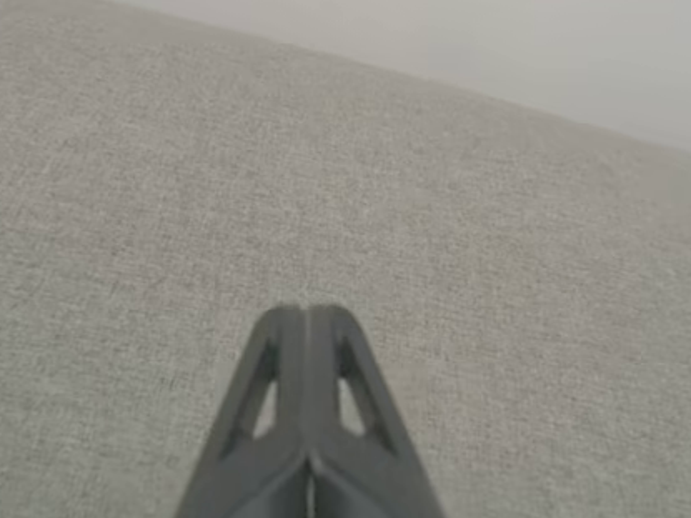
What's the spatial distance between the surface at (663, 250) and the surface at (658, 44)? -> Around 37.8cm, point to point.
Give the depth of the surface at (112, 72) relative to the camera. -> About 37.5cm from the camera.
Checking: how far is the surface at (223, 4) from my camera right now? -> The camera is 65.7cm from the surface at (223, 4).
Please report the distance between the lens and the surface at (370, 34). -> I'd estimate 67.1cm.
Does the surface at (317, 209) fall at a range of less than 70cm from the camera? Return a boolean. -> true
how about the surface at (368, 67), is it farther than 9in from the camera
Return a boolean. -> true
